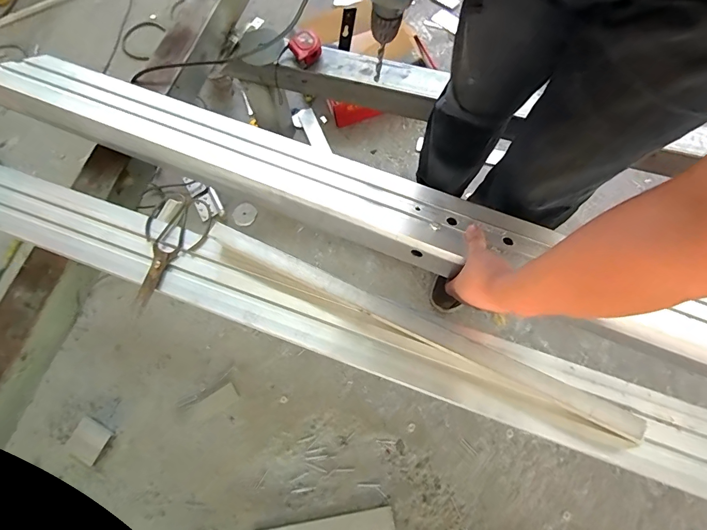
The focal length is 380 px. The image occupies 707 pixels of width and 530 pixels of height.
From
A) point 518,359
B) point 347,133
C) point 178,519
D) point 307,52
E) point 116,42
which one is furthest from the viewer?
point 116,42

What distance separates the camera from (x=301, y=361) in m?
1.005

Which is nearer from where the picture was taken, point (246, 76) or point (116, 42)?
point (246, 76)

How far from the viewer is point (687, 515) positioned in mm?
841

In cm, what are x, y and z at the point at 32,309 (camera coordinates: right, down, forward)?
(-53.9, 7.4, 63.7)

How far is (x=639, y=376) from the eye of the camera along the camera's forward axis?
2.973ft

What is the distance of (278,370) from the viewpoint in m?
1.005

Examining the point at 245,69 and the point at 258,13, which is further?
the point at 258,13

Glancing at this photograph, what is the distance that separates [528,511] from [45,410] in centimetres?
123.1

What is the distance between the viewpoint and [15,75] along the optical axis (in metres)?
0.675

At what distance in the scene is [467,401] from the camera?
1.587 feet

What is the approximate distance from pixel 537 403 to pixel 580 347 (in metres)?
0.585

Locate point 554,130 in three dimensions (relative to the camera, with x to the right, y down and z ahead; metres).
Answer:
(0.253, -0.170, 0.477)

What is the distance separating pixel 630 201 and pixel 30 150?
1.660m

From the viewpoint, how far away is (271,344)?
1.025 metres

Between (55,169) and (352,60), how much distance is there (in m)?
1.040

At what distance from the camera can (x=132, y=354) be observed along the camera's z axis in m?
1.009

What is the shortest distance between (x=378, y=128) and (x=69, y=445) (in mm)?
1227

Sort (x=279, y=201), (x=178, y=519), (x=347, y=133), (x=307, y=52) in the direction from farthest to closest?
1. (x=347, y=133)
2. (x=178, y=519)
3. (x=307, y=52)
4. (x=279, y=201)

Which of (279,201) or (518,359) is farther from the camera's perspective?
(279,201)

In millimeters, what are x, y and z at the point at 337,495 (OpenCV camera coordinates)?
(-39, 558, 919)

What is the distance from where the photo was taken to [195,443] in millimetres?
972

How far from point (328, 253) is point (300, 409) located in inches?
16.65
